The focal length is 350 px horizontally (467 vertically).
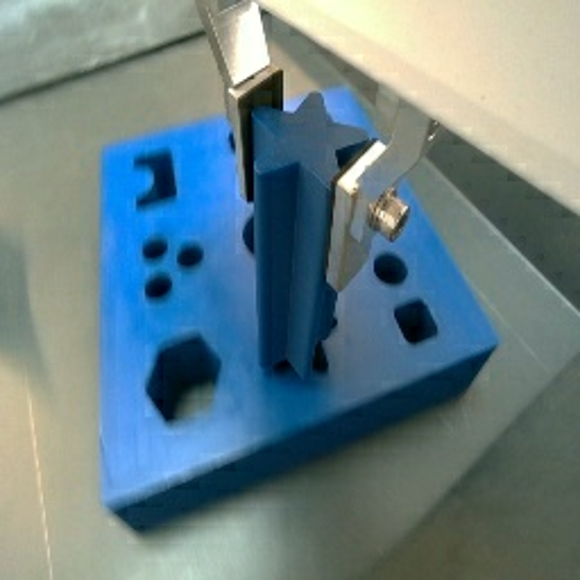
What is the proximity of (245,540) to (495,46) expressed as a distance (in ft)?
0.692

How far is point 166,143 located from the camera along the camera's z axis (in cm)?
30.1

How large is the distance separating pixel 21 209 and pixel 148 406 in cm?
25.6

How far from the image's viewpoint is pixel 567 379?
238 millimetres

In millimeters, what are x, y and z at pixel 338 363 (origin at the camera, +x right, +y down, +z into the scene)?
(32, 32, 204)

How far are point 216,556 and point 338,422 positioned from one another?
9.2 cm

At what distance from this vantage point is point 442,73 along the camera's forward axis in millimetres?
72

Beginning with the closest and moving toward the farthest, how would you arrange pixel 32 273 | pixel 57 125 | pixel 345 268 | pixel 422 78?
1. pixel 422 78
2. pixel 345 268
3. pixel 32 273
4. pixel 57 125

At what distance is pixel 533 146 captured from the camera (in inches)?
2.54

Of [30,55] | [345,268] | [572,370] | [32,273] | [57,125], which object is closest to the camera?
[345,268]

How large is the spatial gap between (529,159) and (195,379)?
0.217 m

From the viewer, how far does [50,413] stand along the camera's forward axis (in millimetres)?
243

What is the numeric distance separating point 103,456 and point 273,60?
41.6 centimetres

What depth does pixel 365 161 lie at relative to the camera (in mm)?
107

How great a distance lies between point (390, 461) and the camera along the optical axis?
0.226 metres

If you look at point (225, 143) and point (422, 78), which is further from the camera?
point (225, 143)

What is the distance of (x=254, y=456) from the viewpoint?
7.42 inches

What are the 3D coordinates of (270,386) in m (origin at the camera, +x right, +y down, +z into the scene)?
(-0.007, 0.040, 0.198)

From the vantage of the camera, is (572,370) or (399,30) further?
(572,370)

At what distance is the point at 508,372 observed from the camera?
0.834ft

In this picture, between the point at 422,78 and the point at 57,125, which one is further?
the point at 57,125

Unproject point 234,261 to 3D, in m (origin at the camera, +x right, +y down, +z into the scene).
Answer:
(-0.033, -0.014, 0.239)

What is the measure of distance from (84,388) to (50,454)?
0.037 m
